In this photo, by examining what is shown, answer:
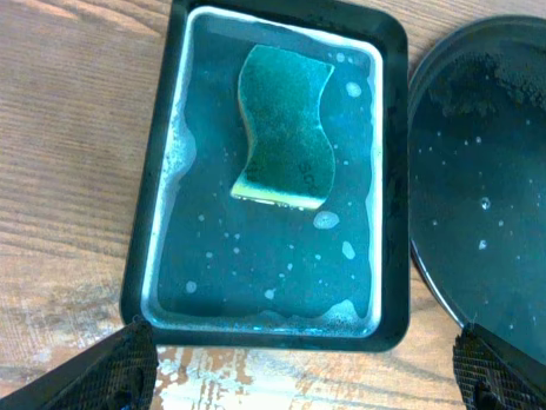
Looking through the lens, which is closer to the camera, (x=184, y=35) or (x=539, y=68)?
(x=184, y=35)

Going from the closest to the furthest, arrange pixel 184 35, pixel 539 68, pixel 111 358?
pixel 111 358 → pixel 184 35 → pixel 539 68

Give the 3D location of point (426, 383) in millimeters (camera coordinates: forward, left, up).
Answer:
(287, -120, -139)

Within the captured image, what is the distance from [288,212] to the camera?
0.291m

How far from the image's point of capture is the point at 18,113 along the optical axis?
0.913 feet

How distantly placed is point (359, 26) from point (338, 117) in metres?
0.083

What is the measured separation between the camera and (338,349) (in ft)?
0.864

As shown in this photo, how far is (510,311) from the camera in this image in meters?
0.309

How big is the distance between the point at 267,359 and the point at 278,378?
15mm

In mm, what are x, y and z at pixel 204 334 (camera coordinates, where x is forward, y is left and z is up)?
(255, 45, -85)

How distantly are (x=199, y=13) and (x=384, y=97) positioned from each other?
16.8cm

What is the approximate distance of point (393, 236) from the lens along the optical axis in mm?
287

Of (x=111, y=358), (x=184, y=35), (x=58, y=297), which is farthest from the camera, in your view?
(x=184, y=35)

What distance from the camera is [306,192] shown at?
0.271m

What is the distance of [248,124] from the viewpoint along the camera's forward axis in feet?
0.930

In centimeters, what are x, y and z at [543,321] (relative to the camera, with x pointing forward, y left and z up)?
(31.2, -23.7, -10.2)

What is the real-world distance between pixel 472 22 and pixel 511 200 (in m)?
0.175

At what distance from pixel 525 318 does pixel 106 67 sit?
1.304ft

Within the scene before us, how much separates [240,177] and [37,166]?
13.7 cm

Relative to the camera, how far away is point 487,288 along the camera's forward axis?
1.017ft

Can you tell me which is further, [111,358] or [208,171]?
[208,171]

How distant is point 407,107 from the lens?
29.8 cm

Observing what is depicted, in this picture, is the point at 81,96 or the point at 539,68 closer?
the point at 81,96
